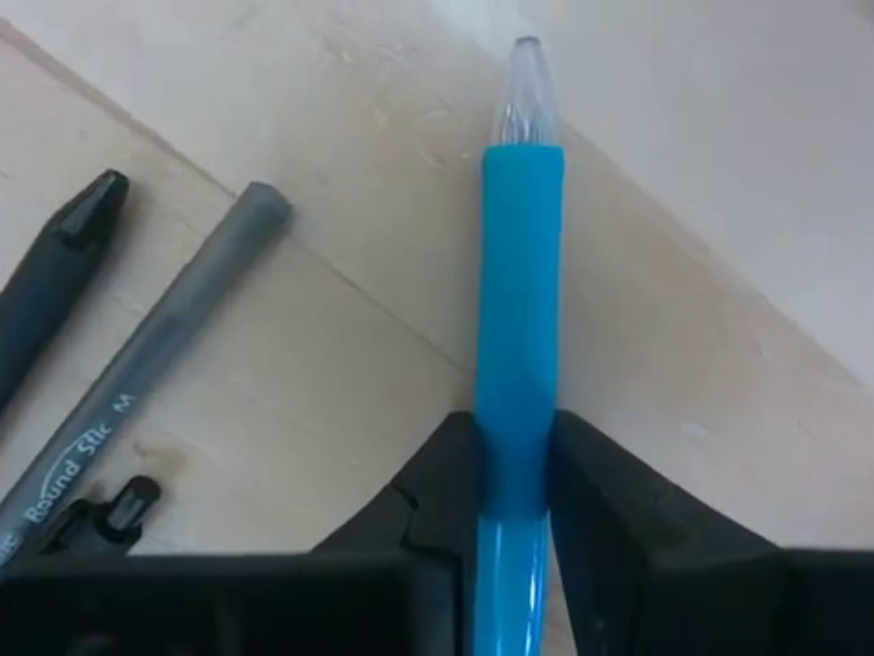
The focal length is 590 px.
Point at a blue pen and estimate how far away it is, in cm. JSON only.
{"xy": [523, 155], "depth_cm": 9.1}
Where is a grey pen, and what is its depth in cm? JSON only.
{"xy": [255, 219], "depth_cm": 9.4}
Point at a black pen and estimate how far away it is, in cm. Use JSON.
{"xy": [53, 274], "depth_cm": 9.1}
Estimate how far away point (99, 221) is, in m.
0.09
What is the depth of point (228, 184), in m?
0.10
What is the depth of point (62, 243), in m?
0.09
